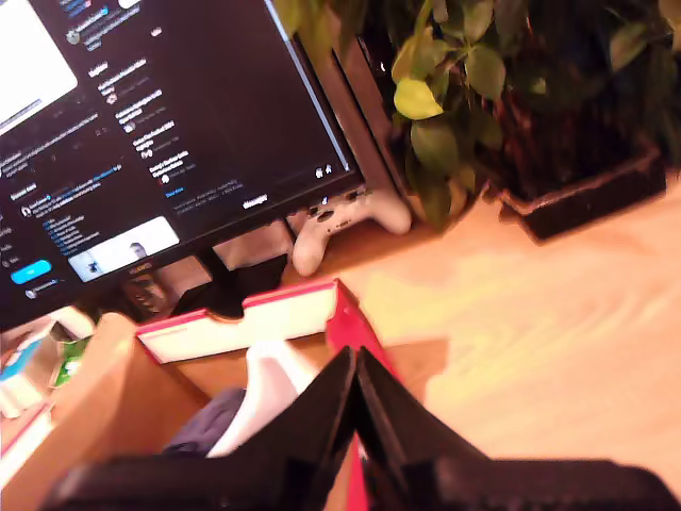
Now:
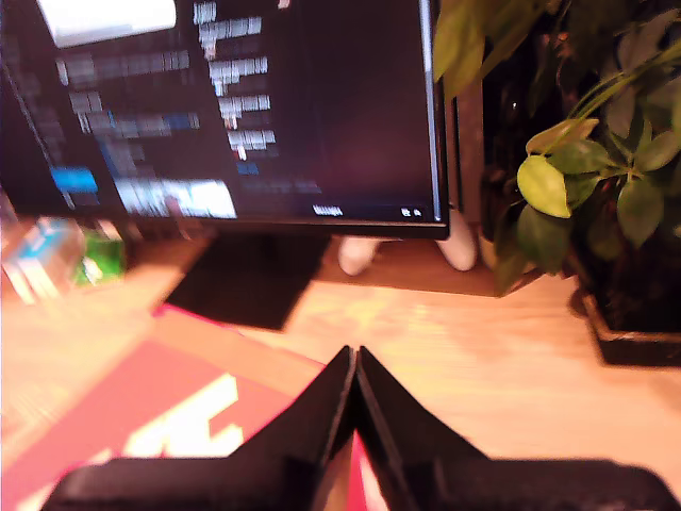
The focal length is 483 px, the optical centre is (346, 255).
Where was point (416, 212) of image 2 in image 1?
[327, 169]
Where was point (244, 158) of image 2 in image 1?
[167, 181]
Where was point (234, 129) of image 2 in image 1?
[151, 157]
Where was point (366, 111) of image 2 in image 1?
[252, 94]
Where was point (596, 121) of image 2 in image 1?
[431, 28]
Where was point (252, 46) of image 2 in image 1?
[144, 77]
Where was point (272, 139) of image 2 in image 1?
[186, 153]
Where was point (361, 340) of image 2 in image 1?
[327, 316]
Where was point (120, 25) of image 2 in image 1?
[32, 102]
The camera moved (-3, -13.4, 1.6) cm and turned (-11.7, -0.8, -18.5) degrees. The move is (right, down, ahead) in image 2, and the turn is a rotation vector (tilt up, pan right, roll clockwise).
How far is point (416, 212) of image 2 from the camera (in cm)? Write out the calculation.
Same point in image 1: (327, 169)
Lens distortion: small
Without the rotation = (327, 169) rotated by (11.7, 0.8, 18.5) degrees = (379, 63)
Disparity in y = 63 - 212 = -149 px
Pixels from centre = 63 - 255 = -192 px
Depth = (focal length * move down - pixels from centre * move ahead) / disparity = (483 * (-13.4) - (-192) * 1.6) / (-149) = (-6472.2 - (-307.2)) / (-149) = -6165 / (-149) = 41.4 cm
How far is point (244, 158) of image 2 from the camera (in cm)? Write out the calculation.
Same point in image 1: (167, 181)
Lens distortion: small
Without the rotation = (167, 181) rotated by (11.7, 0.8, 18.5) degrees = (214, 21)
Disparity in y = 21 - 158 = -137 px
Pixels from centre = 21 - 255 = -234 px
Depth = (focal length * move down - pixels from centre * move ahead) / disparity = (483 * (-13.4) - (-234) * 1.6) / (-137) = (-6472.2 - (-374.4)) / (-137) = -6097.8 / (-137) = 44.5 cm
